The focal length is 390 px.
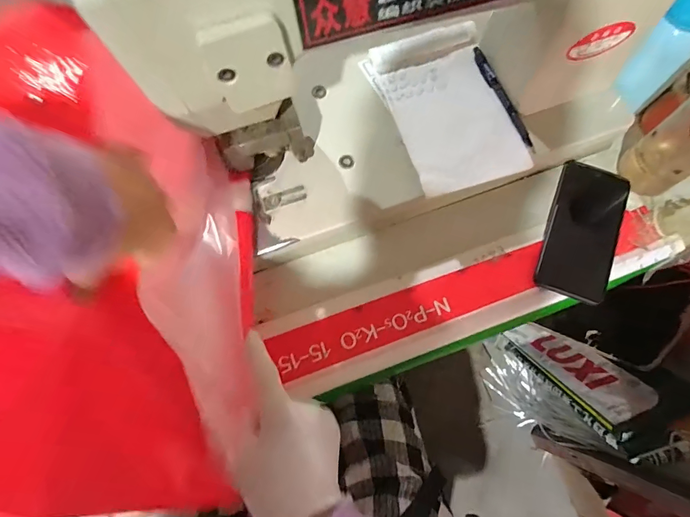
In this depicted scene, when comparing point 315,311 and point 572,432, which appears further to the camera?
point 572,432

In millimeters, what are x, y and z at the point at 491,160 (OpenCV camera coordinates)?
(163, -109, 416)

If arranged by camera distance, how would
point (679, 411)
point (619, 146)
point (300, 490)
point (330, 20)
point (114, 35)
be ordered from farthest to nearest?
point (679, 411) > point (619, 146) > point (300, 490) > point (330, 20) > point (114, 35)

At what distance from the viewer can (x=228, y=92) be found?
27.4cm

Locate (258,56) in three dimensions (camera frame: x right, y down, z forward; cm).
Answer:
(-5.5, -13.2, 25.8)

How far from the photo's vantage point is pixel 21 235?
0.18 m

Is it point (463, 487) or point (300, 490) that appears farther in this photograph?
point (463, 487)

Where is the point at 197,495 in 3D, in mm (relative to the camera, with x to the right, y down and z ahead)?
(-109, 177, 299)

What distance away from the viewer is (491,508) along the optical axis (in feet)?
3.15

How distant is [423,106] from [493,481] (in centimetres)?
98.1

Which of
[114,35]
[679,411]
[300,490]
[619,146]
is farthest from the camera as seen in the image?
[679,411]

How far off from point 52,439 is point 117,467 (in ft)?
0.16

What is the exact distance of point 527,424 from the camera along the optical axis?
1005 millimetres

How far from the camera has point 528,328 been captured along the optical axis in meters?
1.03

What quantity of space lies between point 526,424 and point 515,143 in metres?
0.88

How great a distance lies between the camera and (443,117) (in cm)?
43.3

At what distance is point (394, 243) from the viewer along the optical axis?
447 mm

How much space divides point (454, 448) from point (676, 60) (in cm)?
93.2

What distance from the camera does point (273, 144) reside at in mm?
371

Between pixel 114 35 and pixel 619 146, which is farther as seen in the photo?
pixel 619 146

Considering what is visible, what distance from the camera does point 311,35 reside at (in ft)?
0.86

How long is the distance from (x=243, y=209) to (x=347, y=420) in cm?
29.9

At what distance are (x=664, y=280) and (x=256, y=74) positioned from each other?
978mm
